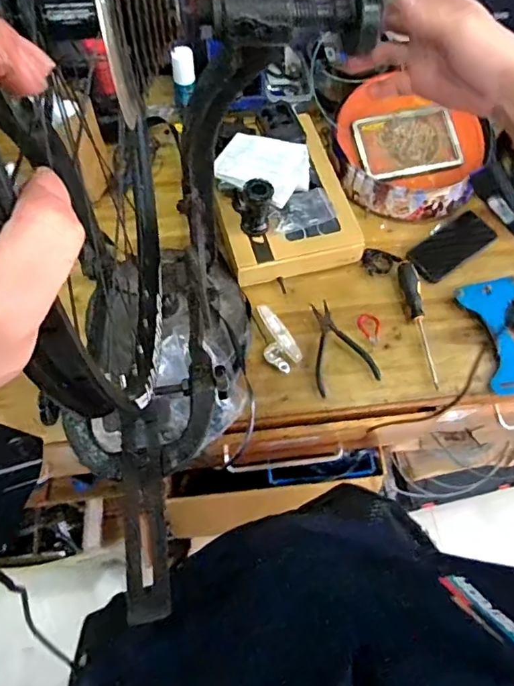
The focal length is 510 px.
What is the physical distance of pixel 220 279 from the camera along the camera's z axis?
831mm

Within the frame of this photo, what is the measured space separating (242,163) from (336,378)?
0.385 m

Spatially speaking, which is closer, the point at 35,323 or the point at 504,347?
the point at 35,323

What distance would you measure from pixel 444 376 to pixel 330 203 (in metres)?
0.347

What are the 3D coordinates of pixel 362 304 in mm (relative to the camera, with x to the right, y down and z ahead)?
(183, -67, 874)

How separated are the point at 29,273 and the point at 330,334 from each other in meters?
0.697

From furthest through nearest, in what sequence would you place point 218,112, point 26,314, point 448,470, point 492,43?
point 448,470
point 218,112
point 492,43
point 26,314

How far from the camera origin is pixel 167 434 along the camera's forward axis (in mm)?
404

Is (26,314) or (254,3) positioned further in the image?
(254,3)

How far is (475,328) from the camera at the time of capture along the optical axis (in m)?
0.835

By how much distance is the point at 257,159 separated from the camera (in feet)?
2.744

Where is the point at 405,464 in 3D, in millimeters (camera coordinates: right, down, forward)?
(339, 275, 1163)

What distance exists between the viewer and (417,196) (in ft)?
2.897

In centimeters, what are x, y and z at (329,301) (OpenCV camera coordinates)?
(12.7, -7.3, 88.0)

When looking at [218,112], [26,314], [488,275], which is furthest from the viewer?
[488,275]

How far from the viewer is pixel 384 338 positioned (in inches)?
33.86

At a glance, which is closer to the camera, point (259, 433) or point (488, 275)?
point (259, 433)

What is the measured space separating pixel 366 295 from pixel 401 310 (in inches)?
2.63

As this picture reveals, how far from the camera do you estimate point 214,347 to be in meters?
0.766

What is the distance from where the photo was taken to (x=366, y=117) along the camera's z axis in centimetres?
91.1

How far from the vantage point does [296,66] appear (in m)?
1.033

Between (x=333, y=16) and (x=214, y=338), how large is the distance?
1.571 ft

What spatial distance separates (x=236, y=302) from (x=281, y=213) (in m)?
0.173
